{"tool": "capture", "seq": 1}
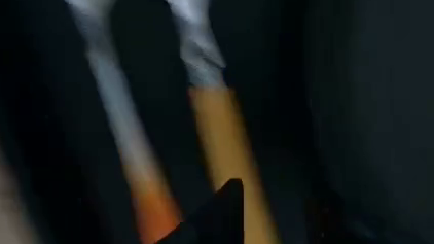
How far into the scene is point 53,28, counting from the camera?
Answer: 0.141 m
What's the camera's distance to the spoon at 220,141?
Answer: 0.146 m
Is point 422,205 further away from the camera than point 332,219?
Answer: Yes
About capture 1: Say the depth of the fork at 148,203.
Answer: 0.152 m
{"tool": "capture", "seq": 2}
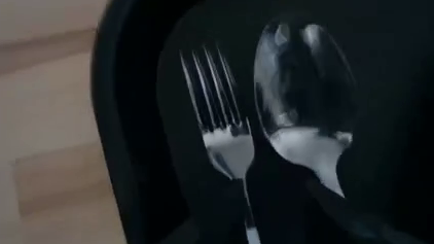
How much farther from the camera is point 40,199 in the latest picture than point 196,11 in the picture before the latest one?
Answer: 0.029 m
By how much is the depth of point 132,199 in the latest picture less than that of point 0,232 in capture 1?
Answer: 0.026 m
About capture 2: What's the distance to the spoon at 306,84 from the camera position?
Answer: 0.145 m
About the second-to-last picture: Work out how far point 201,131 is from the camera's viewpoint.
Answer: 0.147 m
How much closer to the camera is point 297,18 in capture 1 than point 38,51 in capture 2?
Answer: 0.035 m
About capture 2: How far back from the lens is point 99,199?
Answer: 0.164 m
